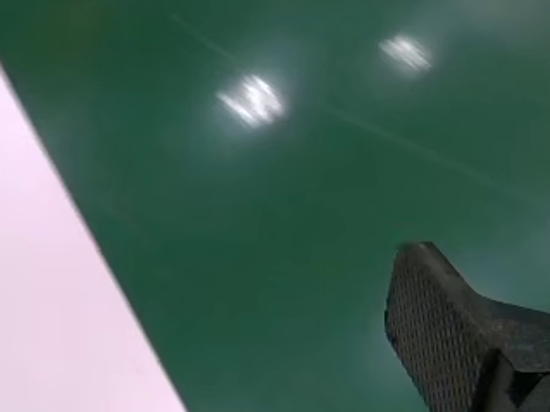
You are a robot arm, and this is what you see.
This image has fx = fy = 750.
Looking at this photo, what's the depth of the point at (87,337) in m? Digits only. 0.560
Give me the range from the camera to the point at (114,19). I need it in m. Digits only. 0.751
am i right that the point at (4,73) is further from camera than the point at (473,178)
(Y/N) N
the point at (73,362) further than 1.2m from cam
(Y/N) N
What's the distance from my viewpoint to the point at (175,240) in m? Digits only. 0.639
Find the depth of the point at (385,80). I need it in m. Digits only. 0.854
